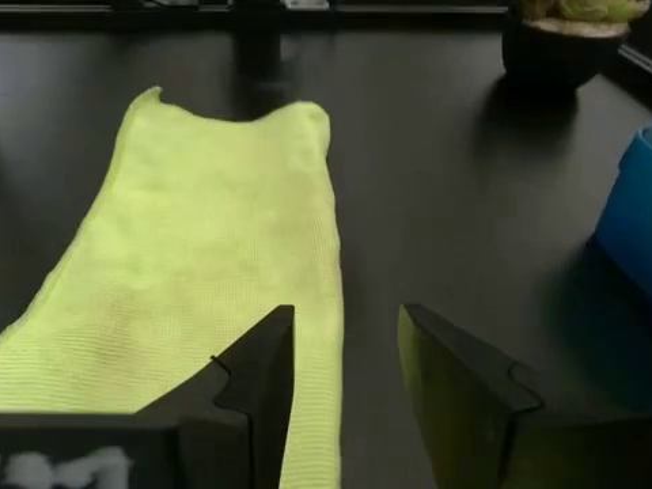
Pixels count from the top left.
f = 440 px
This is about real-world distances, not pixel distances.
d(the spot at pixel (83,375), the spot at pixel (629,454))	7.7 inches.
further back: the spot at pixel (170,83) or the spot at pixel (609,298)	The spot at pixel (170,83).
farthest of the spot at pixel (549,223) and the spot at pixel (65,309)	The spot at pixel (549,223).
distance camera to the spot at pixel (83,375)	7.1 inches.
